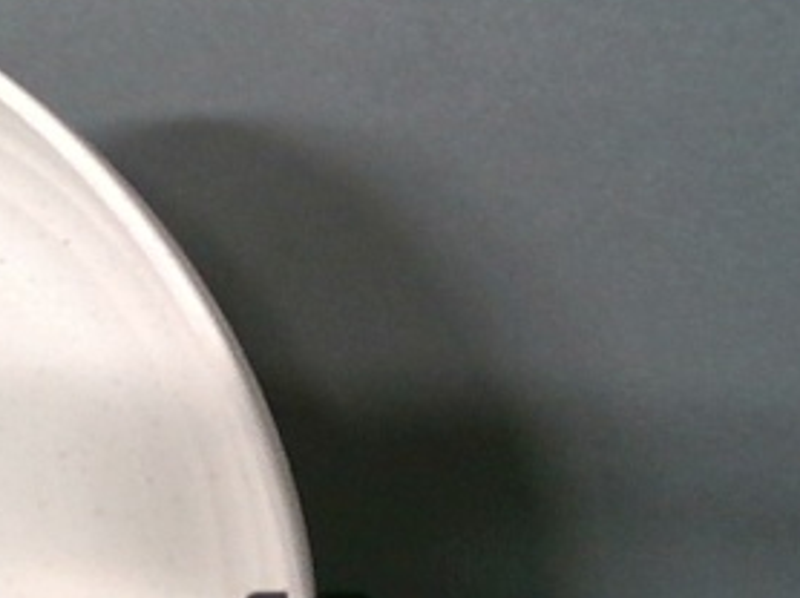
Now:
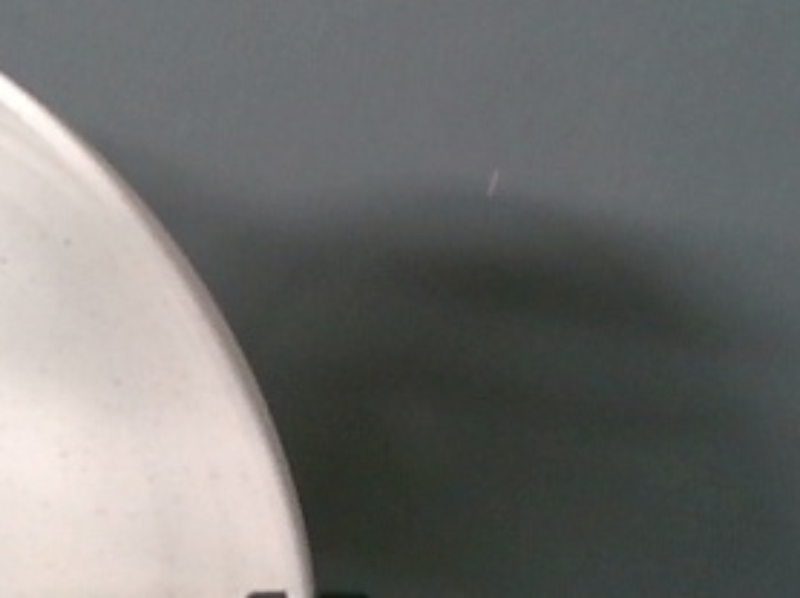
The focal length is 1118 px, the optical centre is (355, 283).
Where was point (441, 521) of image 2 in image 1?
[507, 394]
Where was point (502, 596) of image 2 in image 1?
[619, 510]
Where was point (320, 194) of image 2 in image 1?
out of view
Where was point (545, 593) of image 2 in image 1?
[694, 492]
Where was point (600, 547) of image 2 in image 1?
[784, 389]
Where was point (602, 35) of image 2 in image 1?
out of view
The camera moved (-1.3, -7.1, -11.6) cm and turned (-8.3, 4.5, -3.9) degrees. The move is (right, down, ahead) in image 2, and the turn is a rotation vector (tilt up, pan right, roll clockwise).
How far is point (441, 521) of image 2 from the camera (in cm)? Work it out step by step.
Match in image 1: (507, 394)
Lens distortion: small
Without the rotation = (507, 394) rotated by (8.3, -4.5, 3.9) degrees = (415, 238)
Parallax in y = 238 - 521 = -283 px
Pixels from centre = 238 - 283 = -45 px
Depth = (focal length · move down - pixels from centre · move ahead) / parallax = (1118 · (-7.1) - (-45) · (-11.6)) / (-283) = (-7937.8 - 522) / (-283) = -8459.8 / (-283) = 29.9 cm
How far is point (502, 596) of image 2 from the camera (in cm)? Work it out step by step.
Match in image 1: (619, 510)
Lens distortion: small
Without the rotation = (619, 510) rotated by (8.3, -4.5, 3.9) degrees = (514, 357)
Parallax in y = 357 - 596 = -239 px
Pixels from centre = 357 - 283 = 74 px
Depth = (focal length · move down - pixels from centre · move ahead) / parallax = (1118 · (-7.1) - 74 · (-11.6)) / (-239) = (-7937.8 - (-858.4)) / (-239) = -7079.4 / (-239) = 29.6 cm
